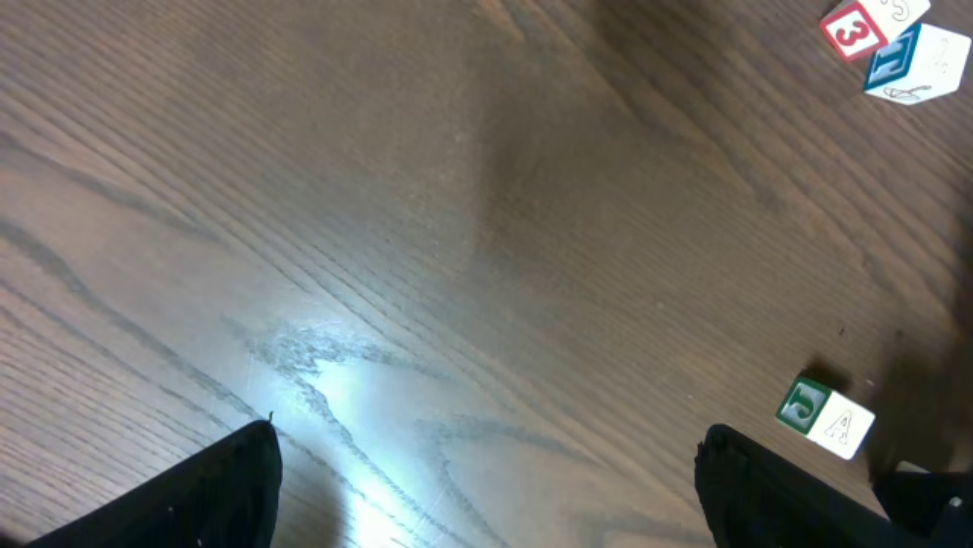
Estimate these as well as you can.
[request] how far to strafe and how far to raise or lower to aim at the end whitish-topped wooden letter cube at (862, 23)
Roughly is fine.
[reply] Right by 20 cm; up by 8 cm
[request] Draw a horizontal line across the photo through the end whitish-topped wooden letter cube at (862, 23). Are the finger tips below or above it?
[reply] Below
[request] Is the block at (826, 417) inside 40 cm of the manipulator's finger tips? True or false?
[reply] True
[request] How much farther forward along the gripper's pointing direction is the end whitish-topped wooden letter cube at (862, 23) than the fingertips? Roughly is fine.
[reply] 23 cm
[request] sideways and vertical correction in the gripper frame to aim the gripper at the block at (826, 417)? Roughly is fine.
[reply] Right by 19 cm; down by 12 cm
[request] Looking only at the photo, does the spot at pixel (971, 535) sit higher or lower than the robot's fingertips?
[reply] Lower
